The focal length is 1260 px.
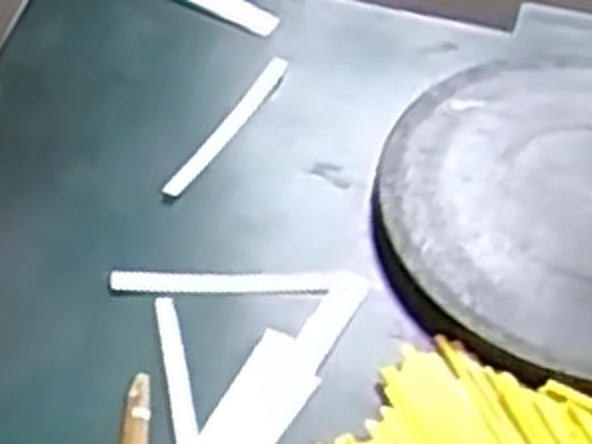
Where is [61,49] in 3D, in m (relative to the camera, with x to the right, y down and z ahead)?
(-0.120, -0.088, 0.640)

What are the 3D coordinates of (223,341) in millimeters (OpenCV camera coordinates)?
(-32, 52, 549)

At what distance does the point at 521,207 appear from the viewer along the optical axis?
0.60 metres

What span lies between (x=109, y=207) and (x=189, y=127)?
6.2 cm

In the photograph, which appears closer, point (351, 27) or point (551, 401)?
point (551, 401)

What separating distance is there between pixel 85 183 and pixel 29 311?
0.08 meters

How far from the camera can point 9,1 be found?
1.36 metres

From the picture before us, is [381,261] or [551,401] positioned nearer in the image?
[551,401]

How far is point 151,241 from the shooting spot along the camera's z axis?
578 mm

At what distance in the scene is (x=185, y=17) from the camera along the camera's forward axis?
2.241ft

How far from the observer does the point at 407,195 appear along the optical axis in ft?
1.98

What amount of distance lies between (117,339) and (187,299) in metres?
0.04

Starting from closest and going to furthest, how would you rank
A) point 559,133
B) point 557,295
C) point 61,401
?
point 61,401, point 557,295, point 559,133

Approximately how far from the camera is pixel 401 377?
1.789ft

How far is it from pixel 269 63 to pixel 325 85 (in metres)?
0.03

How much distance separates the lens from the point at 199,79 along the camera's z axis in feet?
2.13

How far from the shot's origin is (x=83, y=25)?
658 millimetres

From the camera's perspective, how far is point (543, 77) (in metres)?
0.66

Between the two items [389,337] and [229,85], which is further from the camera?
[229,85]

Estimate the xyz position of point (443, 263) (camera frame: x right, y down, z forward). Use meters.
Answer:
(0.064, 0.018, 0.572)

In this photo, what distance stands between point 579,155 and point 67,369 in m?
0.27

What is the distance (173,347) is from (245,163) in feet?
0.39

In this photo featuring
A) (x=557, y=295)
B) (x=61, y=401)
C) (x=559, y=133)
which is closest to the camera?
(x=61, y=401)
